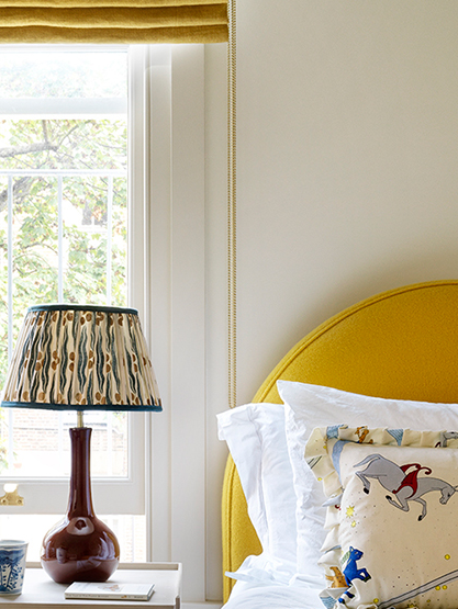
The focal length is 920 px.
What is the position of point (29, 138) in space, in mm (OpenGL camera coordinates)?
(-502, 415, -2290)

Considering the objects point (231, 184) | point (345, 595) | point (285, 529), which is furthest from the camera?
point (231, 184)

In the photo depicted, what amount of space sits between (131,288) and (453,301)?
0.74 m

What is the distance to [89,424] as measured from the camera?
229 centimetres

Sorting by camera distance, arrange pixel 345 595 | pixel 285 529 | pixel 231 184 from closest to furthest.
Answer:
pixel 345 595
pixel 285 529
pixel 231 184

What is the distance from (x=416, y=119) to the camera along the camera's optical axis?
88.9 inches

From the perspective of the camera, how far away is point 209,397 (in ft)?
7.16

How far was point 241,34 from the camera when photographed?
2.24 meters

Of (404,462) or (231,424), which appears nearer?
(404,462)

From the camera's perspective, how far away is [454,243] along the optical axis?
88.6 inches

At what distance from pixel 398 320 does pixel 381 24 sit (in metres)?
0.71

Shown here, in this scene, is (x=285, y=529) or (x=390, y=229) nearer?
(x=285, y=529)

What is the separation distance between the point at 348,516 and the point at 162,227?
0.88 metres

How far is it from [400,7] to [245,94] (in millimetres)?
411

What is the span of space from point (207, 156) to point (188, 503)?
0.83 meters

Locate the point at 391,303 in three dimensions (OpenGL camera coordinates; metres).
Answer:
(0.36, 0.00, -2.15)

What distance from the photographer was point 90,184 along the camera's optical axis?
7.53 ft

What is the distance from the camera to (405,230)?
7.37ft

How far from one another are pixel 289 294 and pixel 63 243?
1.89 ft

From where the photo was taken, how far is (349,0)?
7.43 feet

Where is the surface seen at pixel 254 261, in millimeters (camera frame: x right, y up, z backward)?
(56, 99, -2214)

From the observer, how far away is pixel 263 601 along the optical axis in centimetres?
166

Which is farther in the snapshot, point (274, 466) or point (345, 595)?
point (274, 466)
